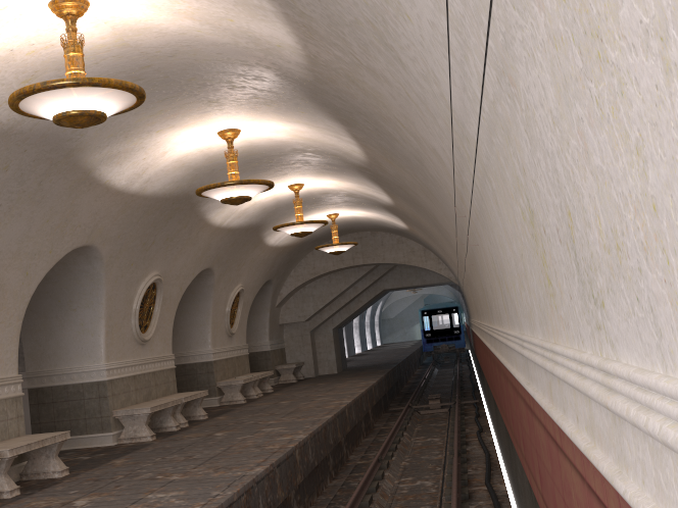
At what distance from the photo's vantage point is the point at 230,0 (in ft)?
20.9

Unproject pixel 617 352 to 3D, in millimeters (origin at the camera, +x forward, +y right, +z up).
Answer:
(1729, 519, -185)

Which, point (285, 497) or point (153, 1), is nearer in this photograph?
point (153, 1)

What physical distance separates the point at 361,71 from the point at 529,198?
12.7 ft

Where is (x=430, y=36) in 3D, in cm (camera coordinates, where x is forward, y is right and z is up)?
(336, 33, 80)

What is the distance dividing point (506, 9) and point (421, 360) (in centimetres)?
4773

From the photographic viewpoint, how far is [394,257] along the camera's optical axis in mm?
25547

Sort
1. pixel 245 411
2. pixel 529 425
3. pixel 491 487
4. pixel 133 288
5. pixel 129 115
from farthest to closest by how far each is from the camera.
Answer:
pixel 245 411 > pixel 133 288 > pixel 491 487 > pixel 129 115 > pixel 529 425

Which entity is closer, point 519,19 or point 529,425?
point 519,19

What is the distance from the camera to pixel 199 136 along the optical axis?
11423 millimetres

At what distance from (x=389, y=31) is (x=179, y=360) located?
15.9 m

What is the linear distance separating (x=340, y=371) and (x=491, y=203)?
81.8 ft

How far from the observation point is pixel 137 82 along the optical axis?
8.87 meters

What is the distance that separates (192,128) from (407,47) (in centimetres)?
719

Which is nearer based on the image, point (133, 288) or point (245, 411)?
point (133, 288)

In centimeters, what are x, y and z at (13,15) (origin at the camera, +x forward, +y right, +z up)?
(671, -245, 180)

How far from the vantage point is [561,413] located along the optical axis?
2885mm

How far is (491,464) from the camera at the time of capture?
47.1 ft

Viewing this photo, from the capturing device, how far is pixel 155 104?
31.8 feet

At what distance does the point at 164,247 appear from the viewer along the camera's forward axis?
14.9m

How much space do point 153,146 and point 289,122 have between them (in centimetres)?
172

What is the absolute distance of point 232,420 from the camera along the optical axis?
1533 centimetres

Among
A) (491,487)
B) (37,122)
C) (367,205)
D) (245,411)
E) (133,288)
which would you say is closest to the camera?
(37,122)
